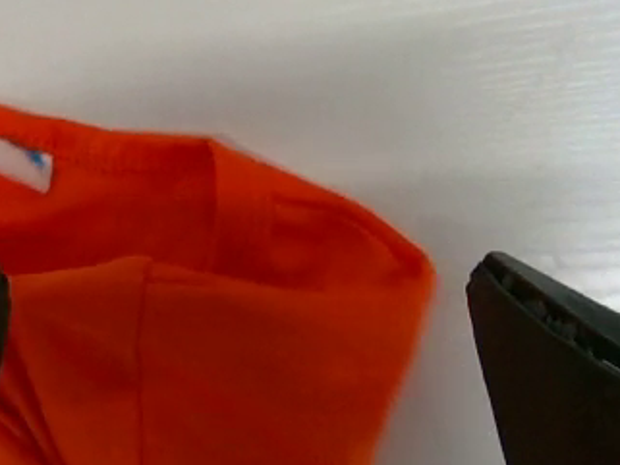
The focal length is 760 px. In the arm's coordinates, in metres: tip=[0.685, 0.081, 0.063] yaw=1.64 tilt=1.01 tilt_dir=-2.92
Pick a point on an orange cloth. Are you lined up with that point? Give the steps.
Orange cloth: pixel (217, 315)
Where the gripper would land, going straight down: (291, 272)
Gap right in the picture ≈ -0.018 m
Gap up in the picture ≈ -0.012 m
Picture right, in the arm's axes = (cos(yaw), sin(yaw)) = (cos(1.64), sin(1.64)) = (-0.069, 0.998)
Picture up, in the arm's axes = (-sin(yaw), cos(yaw)) = (-0.998, -0.069)
Move = gap right · picture right + gap up · picture up = -0.018 · (-0.069, 0.998) + (-0.012) · (-0.998, -0.069) = (0.013, -0.017) m
Target = tip + move = (0.685, 0.081) + (0.013, -0.017) = (0.698, 0.064) m
Distance to move = √(0.013² + (-0.017)²) = 0.021 m
Lined up (within 0.02 m)? 0.021 ≥ 0.02, so no
